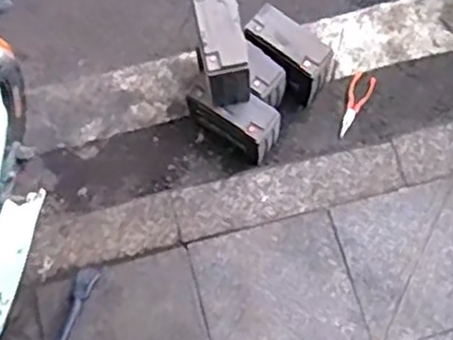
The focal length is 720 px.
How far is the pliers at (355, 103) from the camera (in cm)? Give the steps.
Opposite edges: (371, 75), (339, 137)
Actual size parallel to the image plane: about 15.2 cm
Size in the image = sqrt((371 - 339)^2 + (137 - 75)^2) = 70 px
Distance = focal length * actual size / size in the image = 720 * 15.2 / 70 = 156.3 cm
